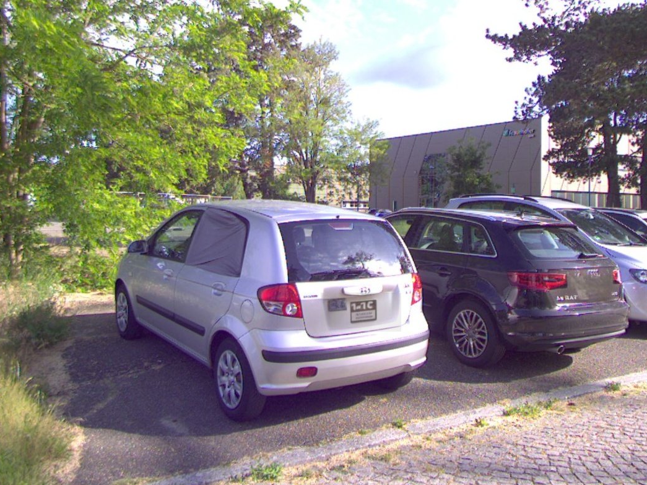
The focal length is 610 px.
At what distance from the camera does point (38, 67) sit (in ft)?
19.2

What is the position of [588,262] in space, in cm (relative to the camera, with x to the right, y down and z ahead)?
(250, 18, 587)

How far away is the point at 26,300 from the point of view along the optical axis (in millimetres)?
6270

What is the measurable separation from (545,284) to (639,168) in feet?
140

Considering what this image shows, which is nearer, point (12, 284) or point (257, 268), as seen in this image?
point (257, 268)

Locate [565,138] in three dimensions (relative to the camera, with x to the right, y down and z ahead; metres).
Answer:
(20.18, -8.35, 51.13)

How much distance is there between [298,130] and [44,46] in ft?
142

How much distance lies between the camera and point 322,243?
5.86 metres

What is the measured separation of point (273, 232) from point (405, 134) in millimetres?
73576

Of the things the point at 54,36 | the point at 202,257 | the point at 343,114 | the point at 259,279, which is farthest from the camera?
the point at 343,114

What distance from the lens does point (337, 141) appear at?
5053cm

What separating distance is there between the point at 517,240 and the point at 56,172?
190 inches

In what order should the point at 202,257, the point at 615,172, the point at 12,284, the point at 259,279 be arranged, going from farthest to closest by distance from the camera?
the point at 615,172 → the point at 12,284 → the point at 202,257 → the point at 259,279

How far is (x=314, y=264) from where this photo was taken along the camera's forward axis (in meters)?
4.78

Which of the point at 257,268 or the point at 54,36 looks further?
the point at 54,36

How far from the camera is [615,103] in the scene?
18.0 metres

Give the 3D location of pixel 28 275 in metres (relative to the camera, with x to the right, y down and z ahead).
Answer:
(-4.09, 0.44, 8.36)

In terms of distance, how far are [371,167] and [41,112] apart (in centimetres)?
4112

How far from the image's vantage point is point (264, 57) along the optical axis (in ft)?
34.7

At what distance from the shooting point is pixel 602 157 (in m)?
43.8

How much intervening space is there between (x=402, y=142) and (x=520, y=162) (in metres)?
18.2

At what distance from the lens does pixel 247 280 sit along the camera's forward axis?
418 cm

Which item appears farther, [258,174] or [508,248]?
[258,174]
